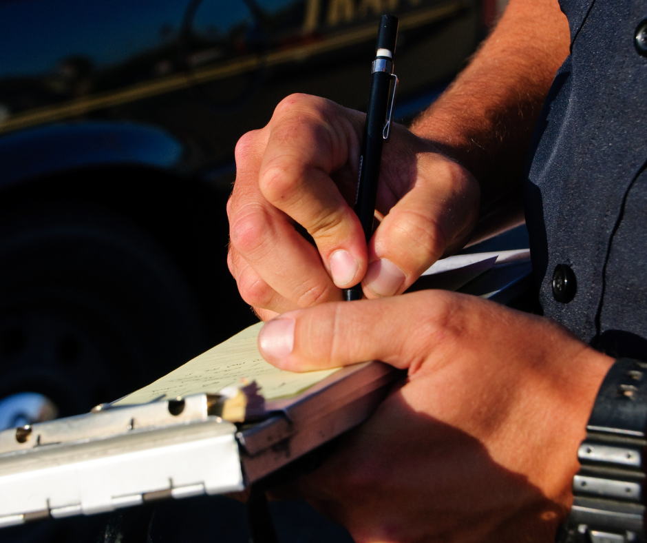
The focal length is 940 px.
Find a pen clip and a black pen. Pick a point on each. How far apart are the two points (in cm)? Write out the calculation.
Pen clip: pixel (390, 107), depth: about 41.4 cm
Black pen: pixel (374, 131), depth: about 40.6 cm
Difference in the image plane: about 1.4 cm
Depth difference = 41.4 - 40.6 = 0.8 cm
Distance = sqrt(difference in the image plane^2 + depth difference^2) = sqrt(1.4^2 + 0.8^2) = 1.6 cm
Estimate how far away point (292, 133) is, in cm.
38.3
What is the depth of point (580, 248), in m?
0.377
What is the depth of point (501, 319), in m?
0.328
